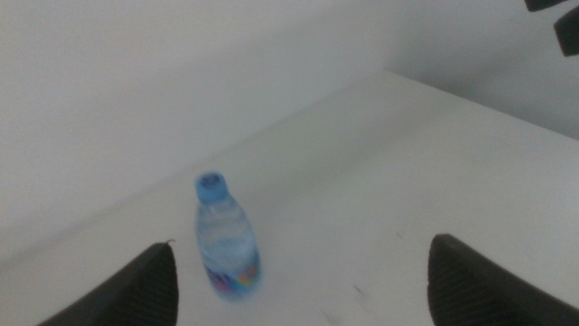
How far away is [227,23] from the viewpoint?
25.56 inches

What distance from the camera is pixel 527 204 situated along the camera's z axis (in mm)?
570

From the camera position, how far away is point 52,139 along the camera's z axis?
0.56 meters

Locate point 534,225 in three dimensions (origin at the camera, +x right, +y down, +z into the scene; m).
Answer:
(0.319, 0.081, 0.540)

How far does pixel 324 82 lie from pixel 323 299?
1.602 feet

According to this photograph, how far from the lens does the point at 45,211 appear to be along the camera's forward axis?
602 millimetres

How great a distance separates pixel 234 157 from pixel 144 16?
27.4 cm

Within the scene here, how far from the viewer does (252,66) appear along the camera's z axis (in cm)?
71.7

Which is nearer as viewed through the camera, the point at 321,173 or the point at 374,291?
the point at 374,291

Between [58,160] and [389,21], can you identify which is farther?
[389,21]

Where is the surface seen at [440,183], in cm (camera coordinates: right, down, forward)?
(22.6, 3.0, 61.9)

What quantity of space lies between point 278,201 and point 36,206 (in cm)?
34.6

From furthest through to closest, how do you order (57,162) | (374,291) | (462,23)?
(462,23) → (57,162) → (374,291)

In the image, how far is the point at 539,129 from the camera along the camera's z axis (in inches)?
27.46

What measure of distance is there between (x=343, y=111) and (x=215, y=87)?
0.863ft

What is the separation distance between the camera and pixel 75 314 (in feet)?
0.26

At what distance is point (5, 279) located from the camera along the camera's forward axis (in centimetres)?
56.7

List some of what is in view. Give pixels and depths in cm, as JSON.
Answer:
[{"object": "bottle", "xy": [227, 244], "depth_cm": 43.7}]
